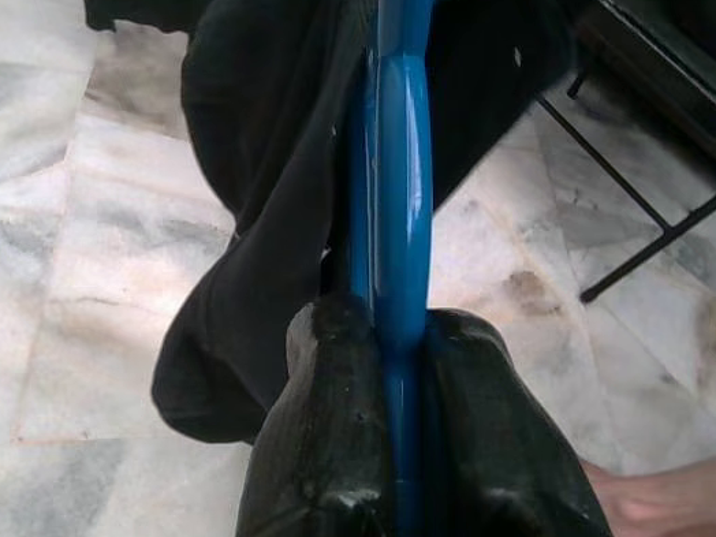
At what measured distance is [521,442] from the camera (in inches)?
2.45

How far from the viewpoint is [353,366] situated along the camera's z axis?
71mm

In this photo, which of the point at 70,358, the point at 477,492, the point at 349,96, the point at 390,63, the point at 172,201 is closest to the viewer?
the point at 477,492

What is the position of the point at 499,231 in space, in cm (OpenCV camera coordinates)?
(27.1, -6.9, 106.6)

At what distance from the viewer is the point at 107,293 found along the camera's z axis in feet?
2.592

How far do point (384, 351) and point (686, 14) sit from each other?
96.1 cm

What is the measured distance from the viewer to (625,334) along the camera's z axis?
103.9 cm

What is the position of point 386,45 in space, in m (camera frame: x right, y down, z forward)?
(0.005, -0.037, 0.091)

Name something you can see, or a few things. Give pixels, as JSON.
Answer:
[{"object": "blue hanger", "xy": [399, 209]}]

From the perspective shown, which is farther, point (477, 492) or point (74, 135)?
point (74, 135)

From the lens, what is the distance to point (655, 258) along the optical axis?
3.779 feet

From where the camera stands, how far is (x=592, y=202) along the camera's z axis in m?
1.175

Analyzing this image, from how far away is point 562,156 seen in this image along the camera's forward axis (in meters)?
1.215

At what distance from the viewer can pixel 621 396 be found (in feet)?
3.187

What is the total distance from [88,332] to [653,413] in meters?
0.928

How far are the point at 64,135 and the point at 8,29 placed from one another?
265 mm

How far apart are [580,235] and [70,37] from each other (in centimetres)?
104.0

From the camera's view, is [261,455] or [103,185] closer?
[261,455]
